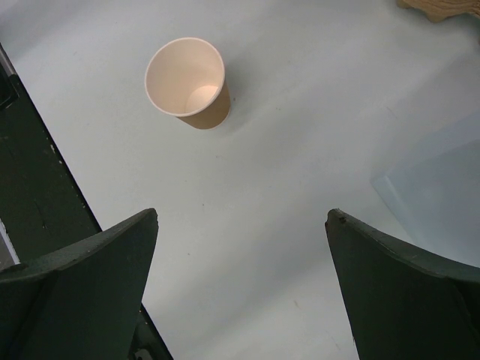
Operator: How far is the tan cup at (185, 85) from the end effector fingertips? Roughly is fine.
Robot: About 11 in.
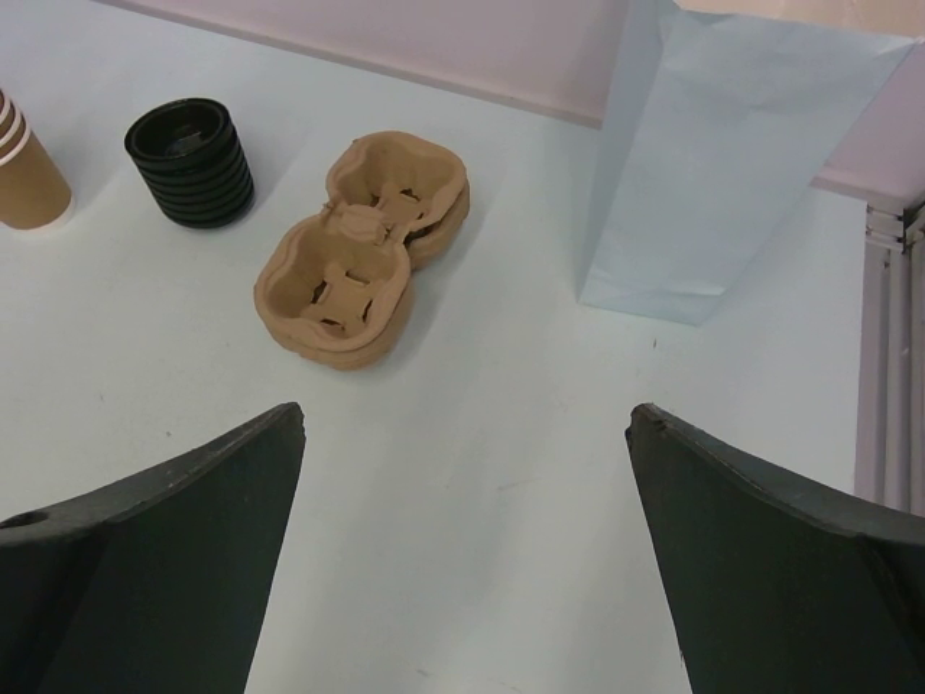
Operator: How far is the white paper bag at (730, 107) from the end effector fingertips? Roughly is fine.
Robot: About 10 in.
